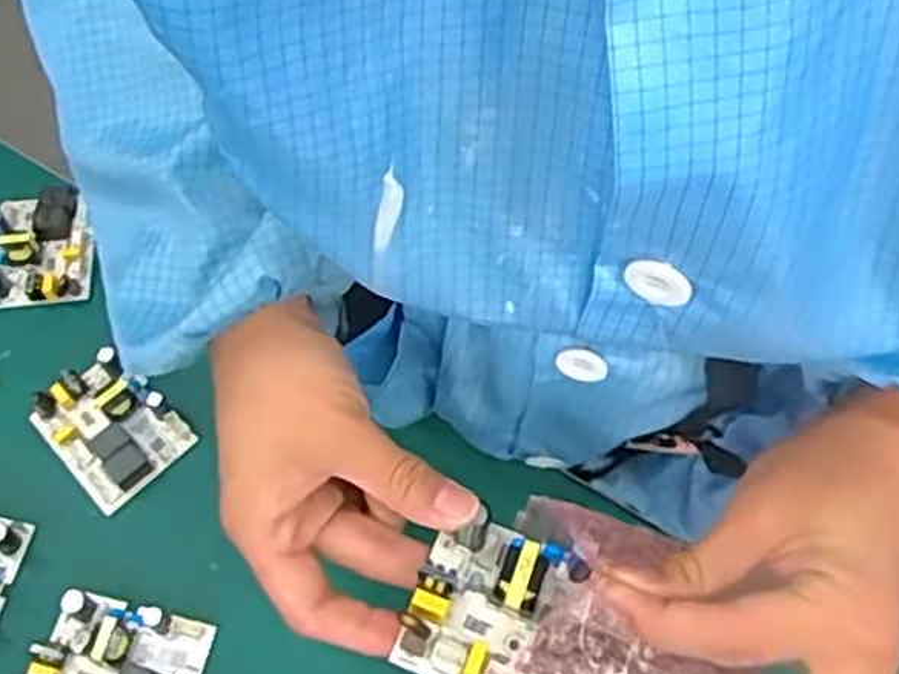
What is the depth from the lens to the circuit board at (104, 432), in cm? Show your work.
Edges: (64, 372), (151, 481)
Actual size parallel to the image plane ~ 8.0 cm
Apparent size = sqrt((151 - 64)**2 + (481 - 372)**2) = 139 px
Focal length ~ 960 px
Distance = focal length * actual size / apparent size = 960 * 8.0 / 139 = 55.3 cm
